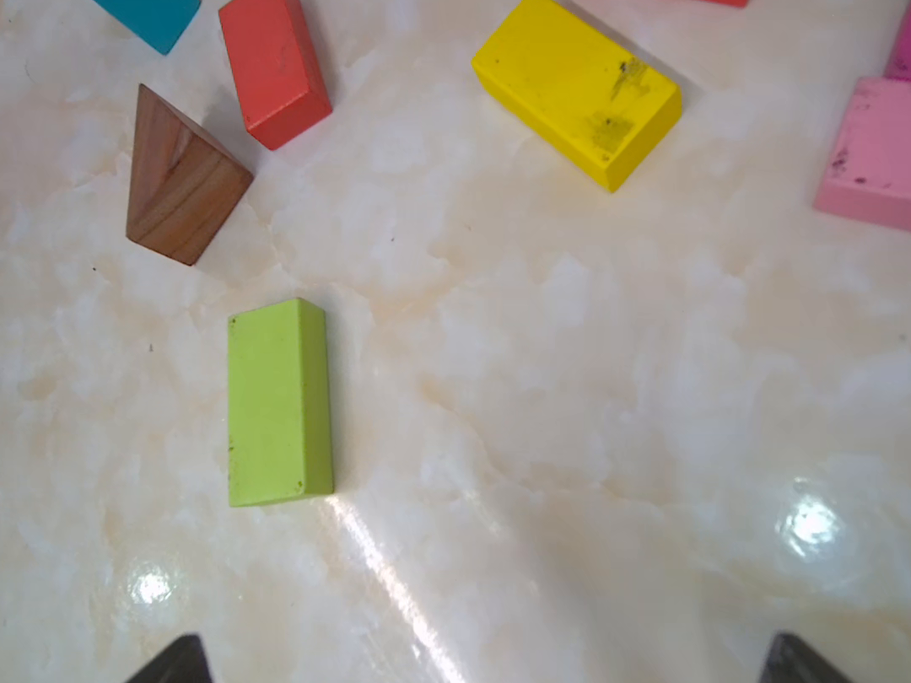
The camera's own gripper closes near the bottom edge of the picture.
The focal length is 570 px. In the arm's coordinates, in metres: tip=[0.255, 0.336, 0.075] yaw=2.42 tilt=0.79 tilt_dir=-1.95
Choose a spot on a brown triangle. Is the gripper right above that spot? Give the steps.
Brown triangle: pixel (191, 181)
Where the gripper would land: (562, 617)
Error right in the picture ≈ -0.127 m
Error up in the picture ≈ 0.132 m
Picture right, in the arm's axes = (cos(yaw), sin(yaw)) = (cos(2.42), sin(2.42)) = (-0.751, 0.661)
Picture up, in the arm's axes = (-sin(yaw), cos(yaw)) = (-0.661, -0.751)
Move = error right × picture right + error up × picture up = -0.127 × (-0.751, 0.661) + 0.132 × (-0.661, -0.751) = (0.008, -0.183) m
Target = tip + move = (0.255, 0.336) + (0.008, -0.183) = (0.263, 0.153) m
Distance to move = √(0.008² + (-0.183)²) = 0.183 m
Lined up (within 0.02 m)? 0.183 ≥ 0.02, so no
